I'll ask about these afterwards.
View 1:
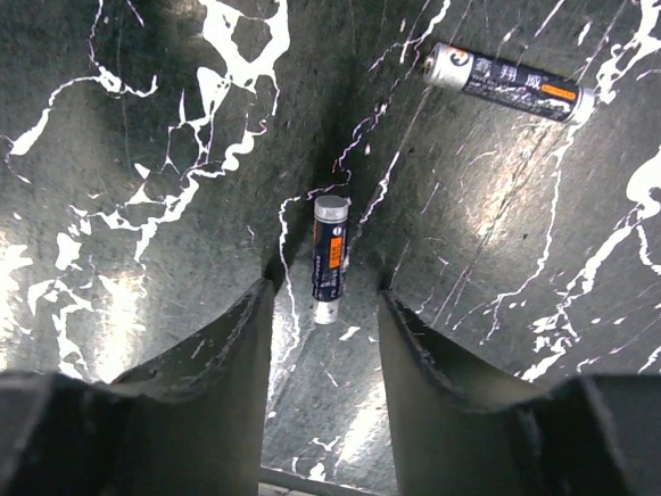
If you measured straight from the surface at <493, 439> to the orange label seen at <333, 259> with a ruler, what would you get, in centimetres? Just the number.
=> 9.0
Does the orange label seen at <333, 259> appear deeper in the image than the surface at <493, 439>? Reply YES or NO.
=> YES
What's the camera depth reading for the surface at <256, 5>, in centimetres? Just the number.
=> 10.9
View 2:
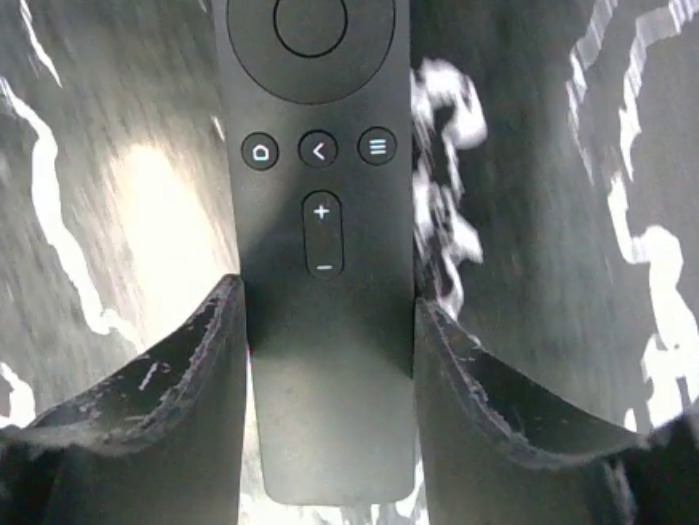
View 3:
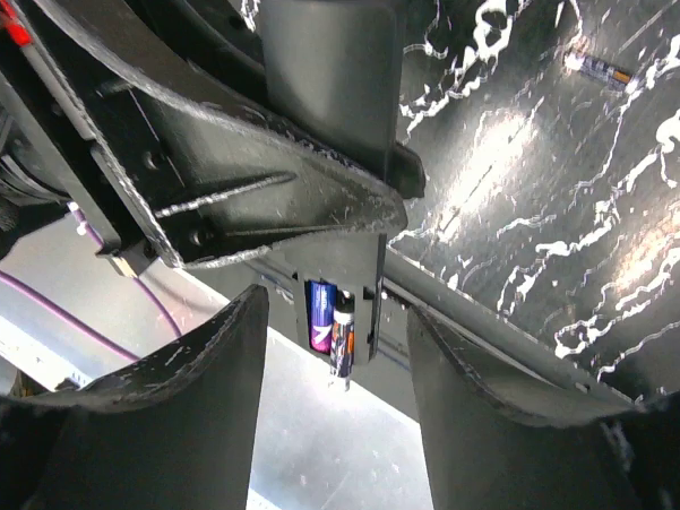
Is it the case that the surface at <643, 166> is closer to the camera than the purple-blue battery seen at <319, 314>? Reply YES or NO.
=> NO
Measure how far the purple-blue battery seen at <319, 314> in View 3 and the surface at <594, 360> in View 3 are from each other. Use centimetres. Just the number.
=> 28.2
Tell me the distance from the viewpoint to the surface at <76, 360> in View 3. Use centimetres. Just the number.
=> 68.8
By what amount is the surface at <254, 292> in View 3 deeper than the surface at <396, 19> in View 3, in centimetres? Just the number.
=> 4.5
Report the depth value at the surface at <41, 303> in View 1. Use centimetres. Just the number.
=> 15.8
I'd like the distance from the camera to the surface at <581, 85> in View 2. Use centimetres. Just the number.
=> 13.3
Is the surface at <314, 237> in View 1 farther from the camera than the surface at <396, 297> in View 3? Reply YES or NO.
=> NO
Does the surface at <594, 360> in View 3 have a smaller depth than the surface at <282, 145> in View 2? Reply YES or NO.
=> NO
